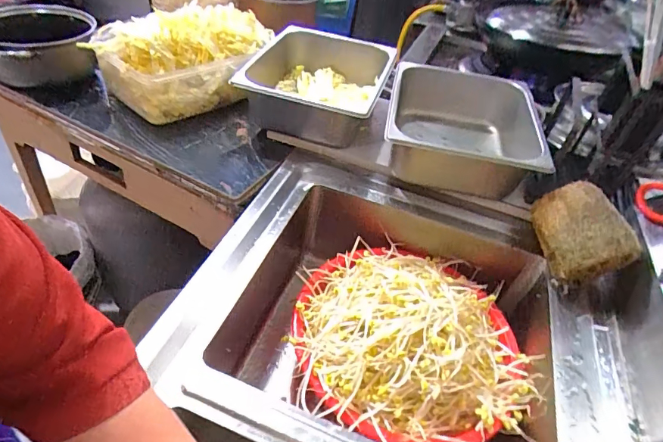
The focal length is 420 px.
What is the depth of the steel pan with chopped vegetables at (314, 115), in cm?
87.2
